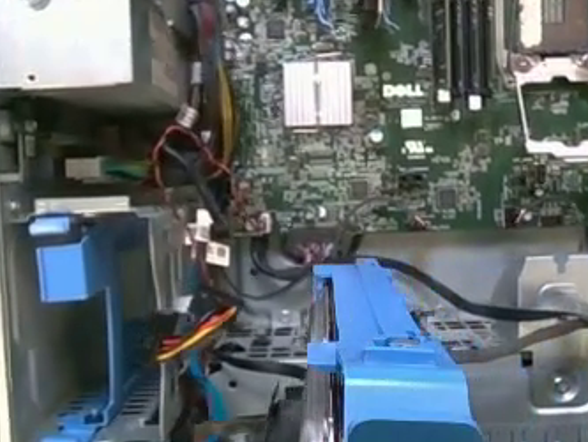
3D dist the point at (470, 87) to the disk at (387, 441): 38.8 cm
the disk at (387, 441) distance to camera: 9.4 cm
more remote of the point at (482, 283) and the point at (87, 75): the point at (482, 283)
